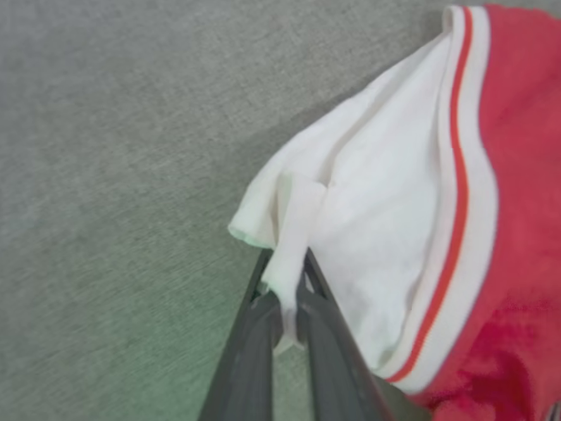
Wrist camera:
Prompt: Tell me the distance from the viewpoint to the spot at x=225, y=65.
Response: It's about 0.135 meters away.

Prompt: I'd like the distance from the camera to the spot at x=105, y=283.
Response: Roughly 0.123 meters.

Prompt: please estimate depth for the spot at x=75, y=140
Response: About 0.129 meters from the camera.

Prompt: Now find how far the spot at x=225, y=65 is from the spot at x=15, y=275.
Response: Best guess: 0.122 meters.

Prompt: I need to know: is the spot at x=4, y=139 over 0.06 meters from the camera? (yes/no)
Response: yes

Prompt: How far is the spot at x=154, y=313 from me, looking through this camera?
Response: 0.123 meters, roughly.

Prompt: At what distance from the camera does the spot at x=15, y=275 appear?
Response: Close to 0.123 meters.

